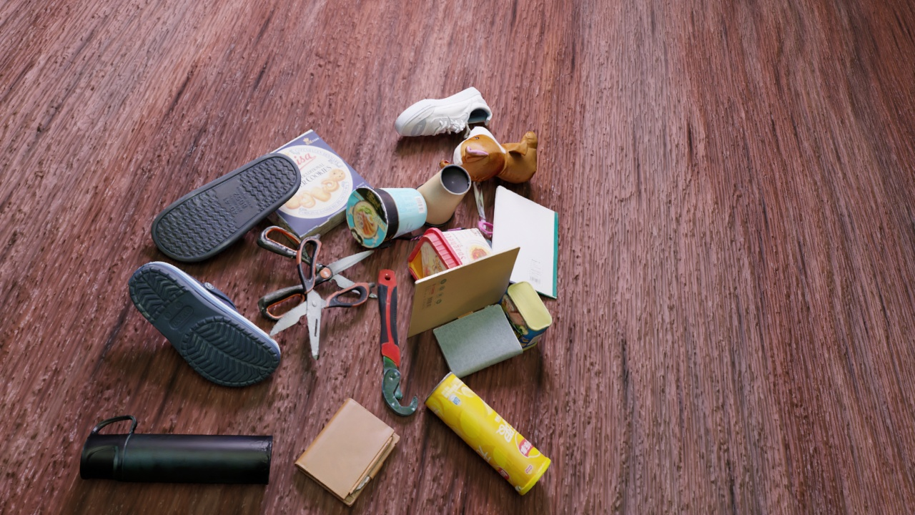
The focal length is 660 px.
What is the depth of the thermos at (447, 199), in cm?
124.5
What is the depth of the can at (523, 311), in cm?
117.7
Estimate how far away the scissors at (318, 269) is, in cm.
112.5
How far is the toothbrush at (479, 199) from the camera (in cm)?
131.8
